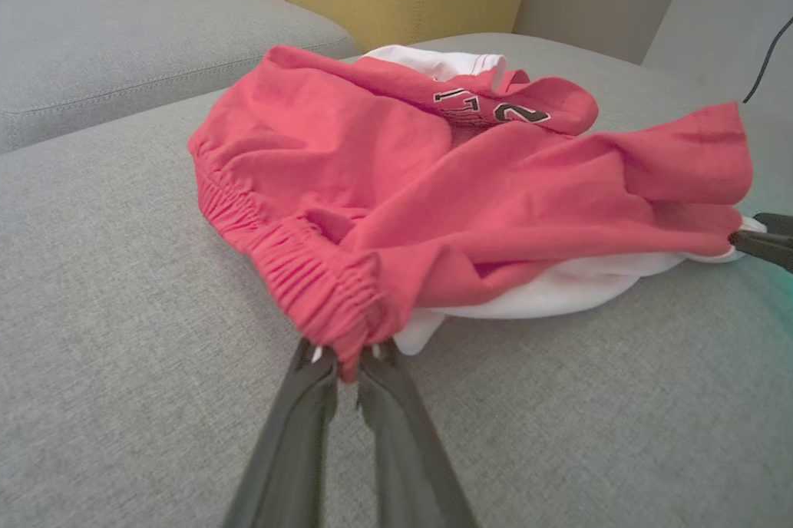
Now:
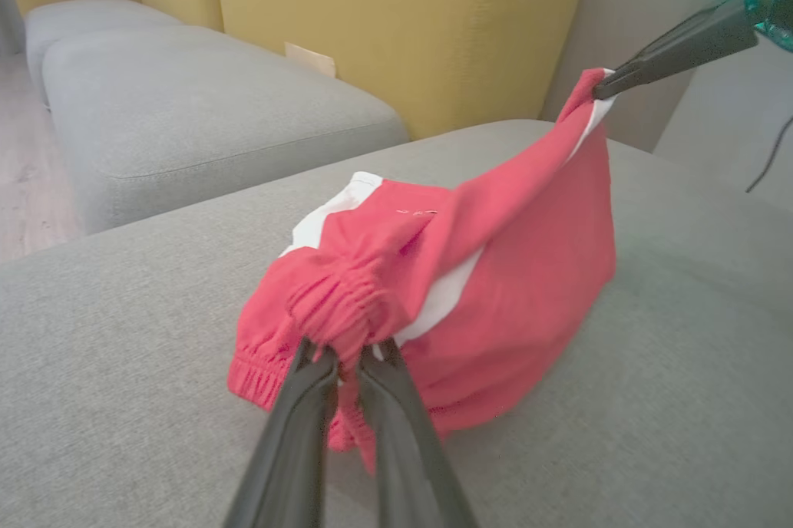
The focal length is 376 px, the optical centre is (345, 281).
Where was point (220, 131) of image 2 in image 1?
[135, 55]
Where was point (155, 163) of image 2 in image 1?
[56, 94]
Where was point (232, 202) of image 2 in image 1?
[122, 119]
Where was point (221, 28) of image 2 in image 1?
out of view
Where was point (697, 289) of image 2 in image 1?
hidden
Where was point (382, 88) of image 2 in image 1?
[334, 8]
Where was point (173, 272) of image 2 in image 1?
[20, 196]
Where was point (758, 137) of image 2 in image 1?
[746, 52]
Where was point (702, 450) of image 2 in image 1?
[680, 375]
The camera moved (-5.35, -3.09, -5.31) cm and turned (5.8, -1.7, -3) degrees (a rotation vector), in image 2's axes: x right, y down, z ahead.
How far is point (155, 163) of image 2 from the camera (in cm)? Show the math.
Match in image 1: (56, 94)
Lens distortion: too large to triangulate
Depth: about 50.2 cm
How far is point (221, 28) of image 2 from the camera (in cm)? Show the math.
Match in image 1: out of view, so can't triangulate
Depth: about 134.9 cm
